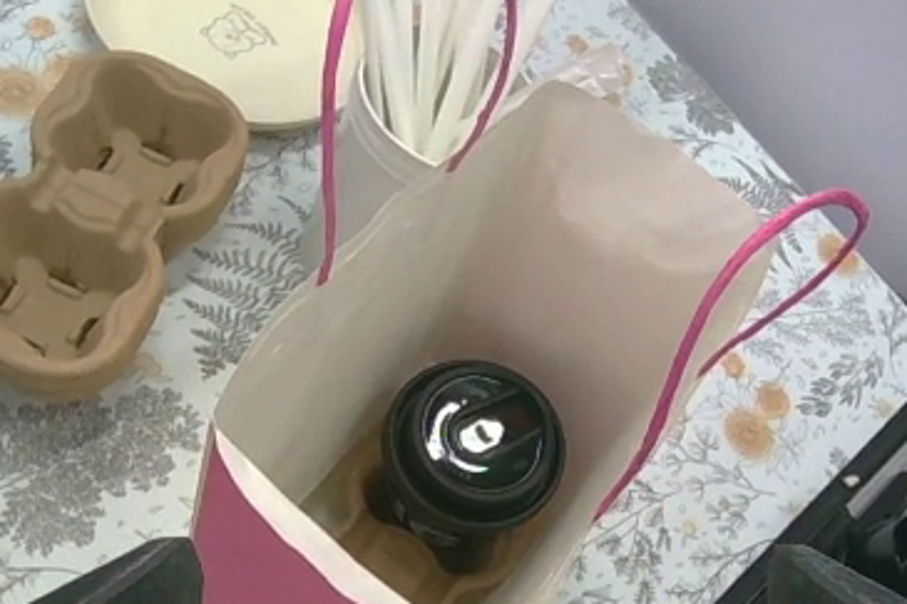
> Does the black lid at 478,443 have a width larger than 14 centimeters? Reply YES or NO.
NO.
> Work out how far the black lid at 478,443 is from the camera's viewpoint. Use a full sentence.
The depth at the black lid at 478,443 is 46 centimeters.
> I'm wondering how far the black lid at 478,443 is from the bag at 577,244. Use a full sentence.
The bag at 577,244 and the black lid at 478,443 are 10 centimeters apart.
